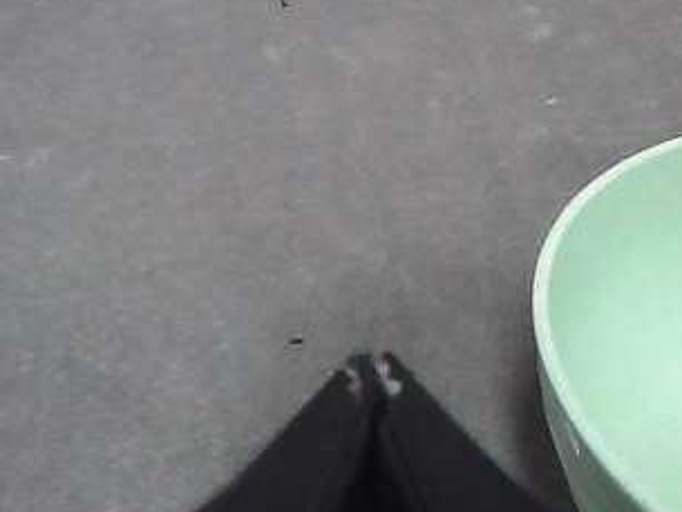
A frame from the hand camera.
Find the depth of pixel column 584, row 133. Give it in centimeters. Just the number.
39.3
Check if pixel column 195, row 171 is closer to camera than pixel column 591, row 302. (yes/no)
No.
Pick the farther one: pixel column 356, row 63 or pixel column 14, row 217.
pixel column 356, row 63
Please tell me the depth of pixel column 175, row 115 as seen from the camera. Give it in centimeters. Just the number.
42.5
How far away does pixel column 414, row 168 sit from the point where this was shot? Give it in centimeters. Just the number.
38.1
